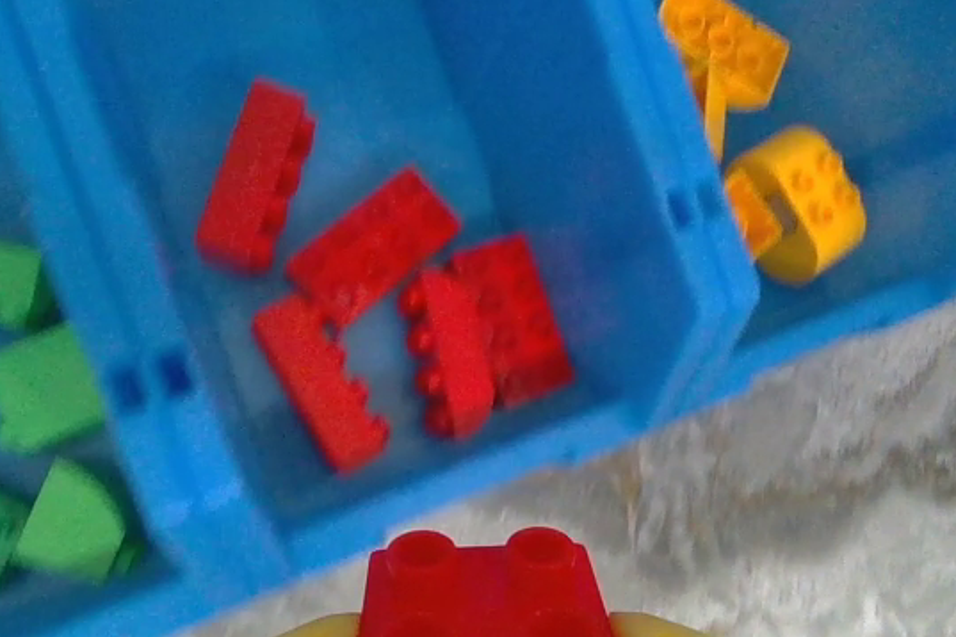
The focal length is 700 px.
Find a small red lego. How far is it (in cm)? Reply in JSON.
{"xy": [260, 173], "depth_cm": 24.4}
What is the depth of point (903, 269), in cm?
29.6
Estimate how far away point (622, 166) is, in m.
0.21
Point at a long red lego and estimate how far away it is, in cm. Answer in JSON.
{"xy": [308, 360], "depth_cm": 24.4}
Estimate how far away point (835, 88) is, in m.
0.29
